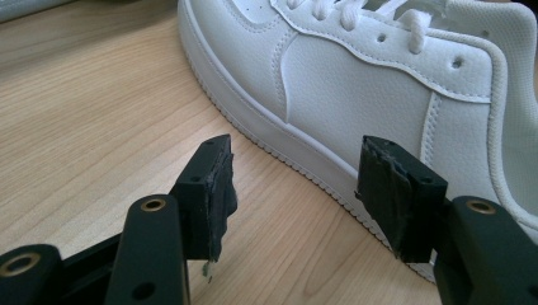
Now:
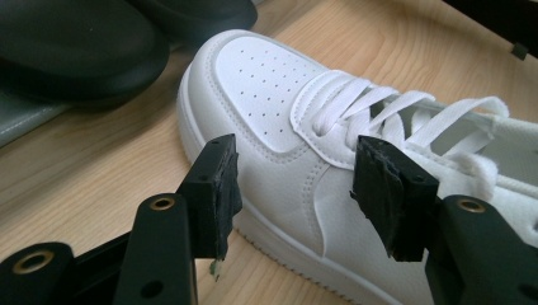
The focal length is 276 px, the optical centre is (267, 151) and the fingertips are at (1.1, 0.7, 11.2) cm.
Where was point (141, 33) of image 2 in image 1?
out of view
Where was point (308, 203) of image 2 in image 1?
[277, 68]
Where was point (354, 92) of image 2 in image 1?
out of view
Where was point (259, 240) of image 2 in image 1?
[236, 114]
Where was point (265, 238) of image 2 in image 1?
[241, 110]
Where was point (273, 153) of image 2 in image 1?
[251, 24]
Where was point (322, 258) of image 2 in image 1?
[287, 124]
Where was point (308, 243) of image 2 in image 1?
[274, 107]
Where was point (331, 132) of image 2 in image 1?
[302, 5]
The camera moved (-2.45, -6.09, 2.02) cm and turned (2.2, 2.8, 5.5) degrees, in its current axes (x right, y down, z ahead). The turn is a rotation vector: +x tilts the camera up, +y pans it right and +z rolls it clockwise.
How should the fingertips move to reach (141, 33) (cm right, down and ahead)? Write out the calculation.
Same point in image 1: out of view, so can't triangulate
Depth ≈ 16.6 cm
Right of the camera ≈ -7.7 cm
Down from the camera ≈ -7.2 cm
Offset = (right, down, depth) - fingertips = (-7.7, -7.2, 16.6) - (1.1, 0.7, 11.2) = (-8.8, -7.9, 5.4) cm
Is that point where the fingertips would close? no
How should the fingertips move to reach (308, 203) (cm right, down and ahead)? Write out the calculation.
Same point in image 1: (277, 68)
Lens distortion: small
With the camera's turn undone = (277, 68) rotated by (-2.2, -2.8, -5.5) degrees = (256, 79)
Parallax in y = 79 - 203 = -124 px
Pixels from centre = 79 - 151 = -72 px
Depth = (focal length · move down - pixels from centre · move ahead) / parallax = (276 · (-6.09) - (-72) · 2.02) / (-124) = (-1680.84 - (-145.44)) / (-124) = -1535.4 / (-124) = 12.4 cm
Right of the camera = (x - centre x) · depth / focal length = (308 - 267) · 12.4 / 276 = 1.8 cm
Down from the camera = (y - centre y) · depth / focal length = (203 - 151) · 12.4 / 276 = 2.3 cm
Offset = (right, down, depth) - fingertips = (1.8, 2.3, 12.4) - (1.1, 0.7, 11.2) = (0.7, 1.6, 1.2) cm
Is that point where the fingertips would close? no
